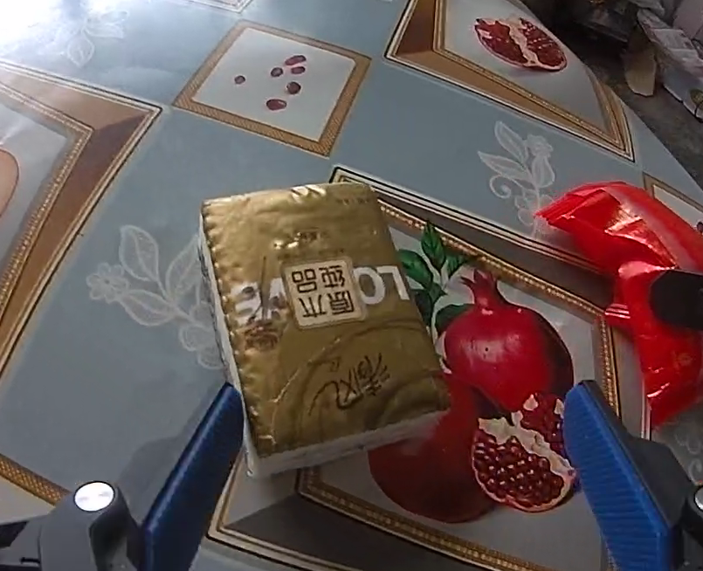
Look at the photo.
How far does point (504, 381) lie from the point of view of this shot? (in centimetres)
Answer:
16.5 cm.
What's the depth to point (159, 279)? (in centimetres)
Answer:
16.0 cm.
What's the depth of point (506, 511) in this frame? (in centimetres)
Answer:
14.3 cm.
Which one is farther, camera-wise: point (72, 180) or point (40, 40)?
Answer:
Point (40, 40).
what depth is point (183, 355) at
(in centimetres)
Answer:
15.0 cm.
What's the range from the camera to point (308, 333)? (in centimetres)
Answer:
12.9 cm.
what is distance between point (40, 40) and point (183, 355)
(in centimetres)
Answer:
17.1 cm.
